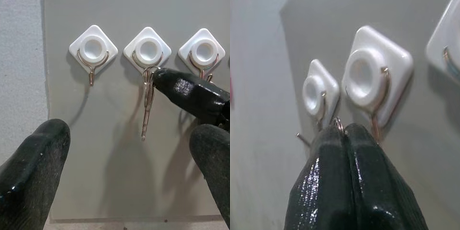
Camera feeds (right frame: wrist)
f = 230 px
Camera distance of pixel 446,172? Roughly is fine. 9cm
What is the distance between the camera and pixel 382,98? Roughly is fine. 12cm
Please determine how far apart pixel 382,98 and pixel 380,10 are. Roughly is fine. 4cm
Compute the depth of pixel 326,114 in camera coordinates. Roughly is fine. 17cm
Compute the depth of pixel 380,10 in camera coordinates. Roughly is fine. 11cm
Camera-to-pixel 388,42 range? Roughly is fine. 11cm
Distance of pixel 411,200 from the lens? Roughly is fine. 7cm
